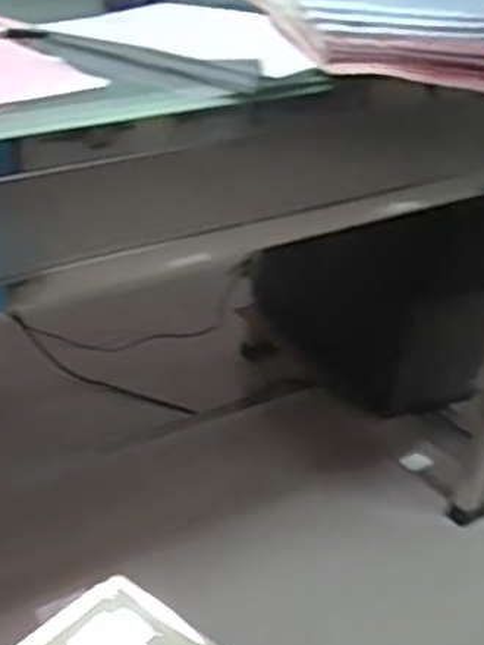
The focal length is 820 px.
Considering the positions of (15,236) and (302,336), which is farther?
(302,336)

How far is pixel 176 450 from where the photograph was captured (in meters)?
1.324

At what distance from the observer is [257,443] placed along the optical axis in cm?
135.5

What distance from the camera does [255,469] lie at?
53.67 inches

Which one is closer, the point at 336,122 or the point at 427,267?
the point at 336,122

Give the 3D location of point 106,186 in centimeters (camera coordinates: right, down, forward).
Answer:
(-11.9, -11.7, 71.3)

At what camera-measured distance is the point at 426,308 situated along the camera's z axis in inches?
51.76

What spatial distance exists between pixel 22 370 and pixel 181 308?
1.103ft

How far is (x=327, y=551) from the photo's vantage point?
1.395m

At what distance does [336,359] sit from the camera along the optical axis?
1352mm

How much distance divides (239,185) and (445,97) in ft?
0.752

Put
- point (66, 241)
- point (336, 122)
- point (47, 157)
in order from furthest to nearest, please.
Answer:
point (336, 122)
point (66, 241)
point (47, 157)

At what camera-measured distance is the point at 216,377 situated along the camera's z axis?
1643 millimetres

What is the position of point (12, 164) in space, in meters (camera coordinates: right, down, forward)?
(-0.178, -0.122, 0.628)

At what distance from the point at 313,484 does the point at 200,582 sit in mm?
261

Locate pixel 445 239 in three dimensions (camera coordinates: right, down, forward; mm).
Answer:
(289, -117, 1271)

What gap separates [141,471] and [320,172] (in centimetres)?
63.3

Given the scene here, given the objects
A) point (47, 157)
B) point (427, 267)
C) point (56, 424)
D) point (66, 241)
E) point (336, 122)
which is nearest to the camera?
point (47, 157)

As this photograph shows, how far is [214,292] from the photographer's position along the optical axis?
1631mm

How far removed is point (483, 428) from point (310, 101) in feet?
2.310

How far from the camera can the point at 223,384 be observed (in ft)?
5.403

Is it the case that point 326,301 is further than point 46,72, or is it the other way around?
point 326,301

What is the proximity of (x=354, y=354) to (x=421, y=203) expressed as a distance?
450 millimetres
